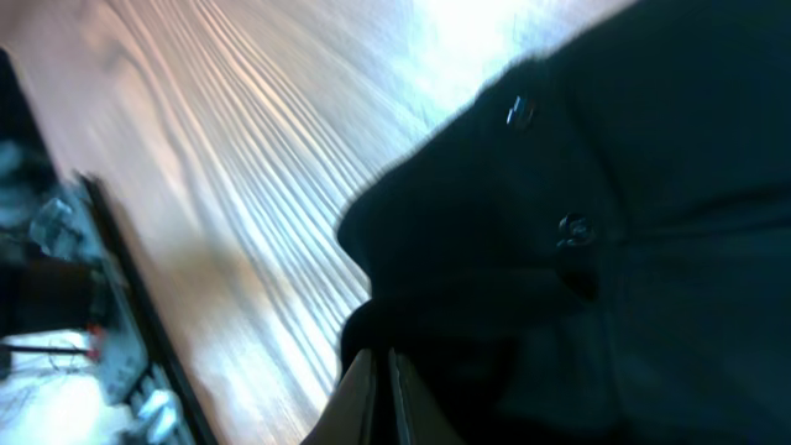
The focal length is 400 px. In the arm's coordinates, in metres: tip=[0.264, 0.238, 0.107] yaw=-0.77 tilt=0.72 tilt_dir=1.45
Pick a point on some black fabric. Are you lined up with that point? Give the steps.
Black fabric: at (649, 152)
Spot straight below the gripper: (459, 338)
Gap right in the image ≈ 0.060 m
Gap up in the image ≈ 0.058 m
Image right, in the arm's axes = (cos(yaw), sin(yaw)) = (cos(-0.77), sin(-0.77)) = (0.718, -0.696)
Image up, in the arm's axes = (-sin(yaw), cos(yaw)) = (0.696, 0.718)
Move = gap right × image right + gap up × image up = 0.060 × (0.718, -0.696) + 0.058 × (0.696, 0.718) = (0.083, 0.000) m
New position = tip + move = (0.264, 0.238) + (0.083, 0.000) = (0.347, 0.238) m
Distance to move = √(0.083² + 0.000²) = 0.083 m
Lined up (within 0.02 m)? 0.083 ≥ 0.02, so no
